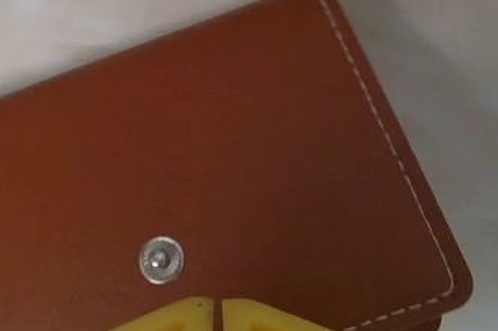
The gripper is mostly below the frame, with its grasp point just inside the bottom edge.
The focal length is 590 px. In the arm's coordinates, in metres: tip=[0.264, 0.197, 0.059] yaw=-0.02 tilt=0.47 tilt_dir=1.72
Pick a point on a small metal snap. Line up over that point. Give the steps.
Small metal snap: pixel (161, 256)
Where the gripper would land: (227, 296)
Gap right in the picture ≈ -0.012 m
Gap up in the picture ≈ 0.007 m
Picture right, in the arm's axes = (cos(yaw), sin(yaw)) = (cos(-0.02), sin(-0.02)) = (1.000, -0.020)
Picture up, in the arm's axes = (-sin(yaw), cos(yaw)) = (0.020, 1.000)
Move = gap right * picture right + gap up * picture up = -0.012 * (1.000, -0.020) + 0.007 * (0.020, 1.000) = (-0.012, 0.007) m
New position = tip + move = (0.264, 0.197) + (-0.012, 0.007) = (0.252, 0.204) m
Length of the move = sqrt((-0.012)^2 + 0.007^2) = 0.014 m
Lined up to begin with (within 0.02 m)? 0.014 < 0.02, so yes
